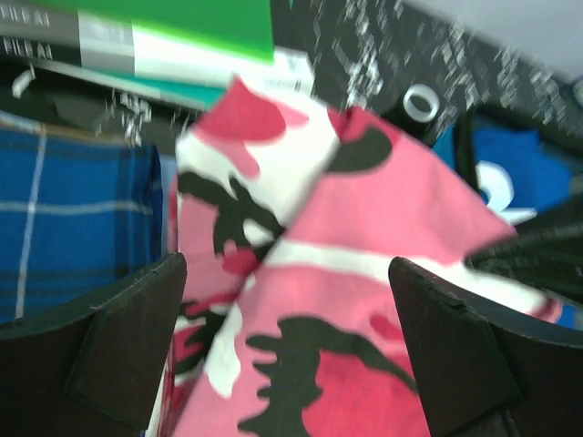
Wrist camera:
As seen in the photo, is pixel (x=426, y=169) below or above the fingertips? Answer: Above.
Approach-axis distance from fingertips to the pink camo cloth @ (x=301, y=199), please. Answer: Approximately 70 millimeters.
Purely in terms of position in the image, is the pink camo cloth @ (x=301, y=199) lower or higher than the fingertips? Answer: Higher.
